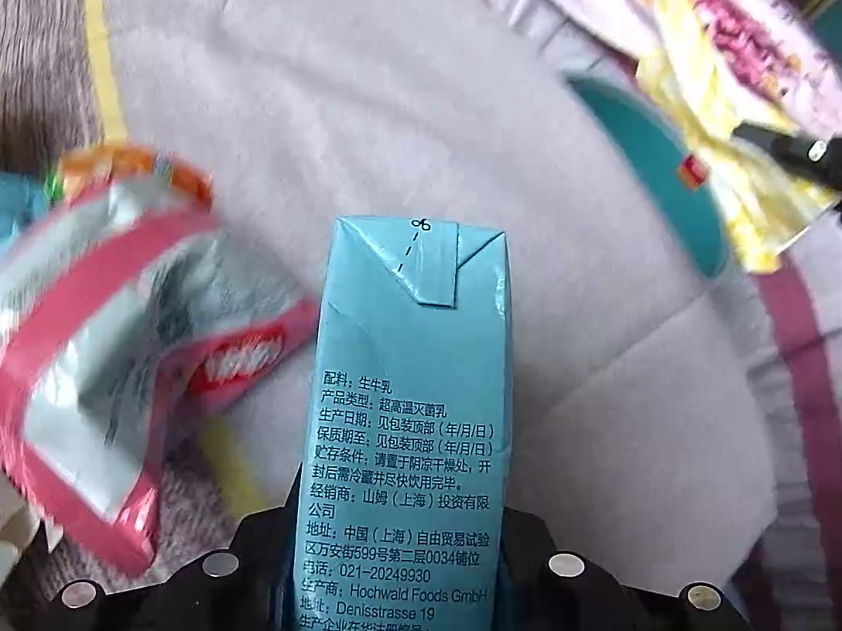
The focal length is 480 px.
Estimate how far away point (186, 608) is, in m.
0.06
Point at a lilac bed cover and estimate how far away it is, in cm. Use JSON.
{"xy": [341, 89], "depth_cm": 19.3}
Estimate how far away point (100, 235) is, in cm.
10.0
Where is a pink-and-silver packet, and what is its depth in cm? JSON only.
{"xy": [94, 352], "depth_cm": 8.6}
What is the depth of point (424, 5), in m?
0.24
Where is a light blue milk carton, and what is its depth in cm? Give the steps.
Pixel: (407, 445)
Edges: (299, 492), (503, 510)
Apparent size = √((503 - 299)² + (510 - 492)²) = 205 px
Real size ≈ 3.8 cm
Distance = focal length · real size / apparent size = 480 · 3.8 / 205 = 8.9 cm
